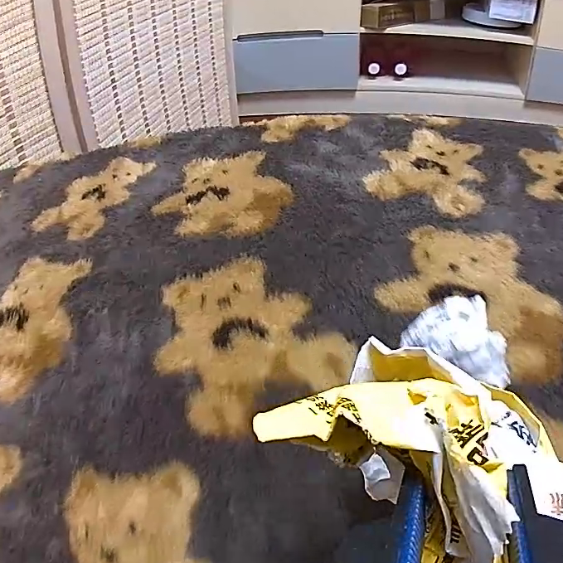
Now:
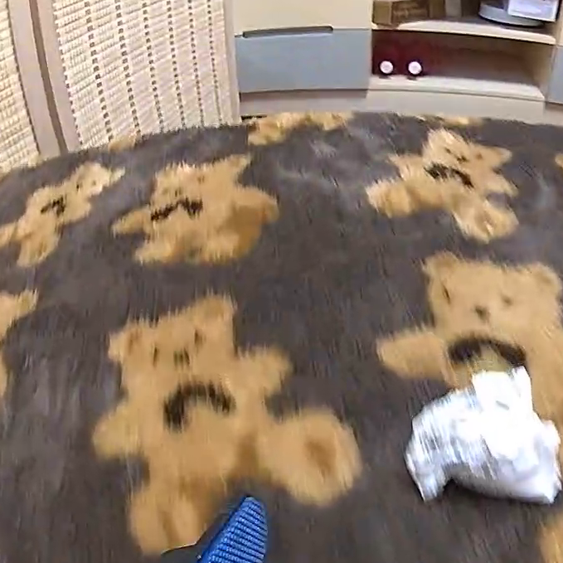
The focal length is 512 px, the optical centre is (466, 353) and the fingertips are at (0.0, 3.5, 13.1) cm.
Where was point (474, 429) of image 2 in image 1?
[443, 332]
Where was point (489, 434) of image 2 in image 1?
[454, 335]
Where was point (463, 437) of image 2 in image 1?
[436, 338]
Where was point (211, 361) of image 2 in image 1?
[248, 304]
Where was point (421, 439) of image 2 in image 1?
[407, 344]
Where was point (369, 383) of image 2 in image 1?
[369, 316]
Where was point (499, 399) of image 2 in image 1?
[461, 311]
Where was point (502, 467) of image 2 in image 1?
[463, 358]
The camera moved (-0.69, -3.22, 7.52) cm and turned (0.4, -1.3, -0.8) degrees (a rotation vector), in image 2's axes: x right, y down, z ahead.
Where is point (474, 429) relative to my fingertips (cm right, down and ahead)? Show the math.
Same point in image 1: (443, 332)
Lens distortion: small
With the camera's turn undone = (443, 332) rotated by (-0.4, 1.3, 0.8) degrees = (455, 335)
Disparity in y = 335 − 429 = -94 px
Pixels from centre = 335 − 353 = -18 px
Depth = (focal length × move down − pixels from centre × move ahead) / disparity = (512 × (-3.22) − (-18) × 7.52) / (-94) = (-1648.64 − (-135.36)) / (-94) = -1513.28 / (-94) = 16.1 cm
Right of the camera = (x − centre x) × depth / focal length = (474 − 466) × 16.1 / 512 = 0.3 cm
Down from the camera = (y − centre y) × depth / focal length = (429 − 353) × 16.1 / 512 = 2.4 cm
Offset = (right, down, depth) − fingertips = (0.3, 2.4, 16.1) − (0.0, 3.5, 13.1) = (0.3, -1.1, 3.0) cm
Would the fingertips close on that exact spot? no
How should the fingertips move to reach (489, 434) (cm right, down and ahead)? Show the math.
Same point in image 1: (454, 335)
Lens distortion: small
With the camera's turn undone = (454, 335) rotated by (-0.4, 1.3, 0.8) degrees = (466, 338)
Disparity in y = 338 − 434 = -96 px
Pixels from centre = 338 − 353 = -15 px
Depth = (focal length × move down − pixels from centre × move ahead) / disparity = (512 × (-3.22) − (-15) × 7.52) / (-96) = (-1648.64 − (-112.8)) / (-96) = -1535.84 / (-96) = 16.0 cm
Right of the camera = (x − centre x) × depth / focal length = (489 − 466) × 16.0 / 512 = 0.7 cm
Down from the camera = (y − centre y) × depth / focal length = (434 − 353) × 16.0 / 512 = 2.5 cm
Offset = (right, down, depth) − fingertips = (0.7, 2.5, 16.0) − (0.0, 3.5, 13.1) = (0.7, -1.0, 2.9) cm
Would the fingertips close on that exact spot? no
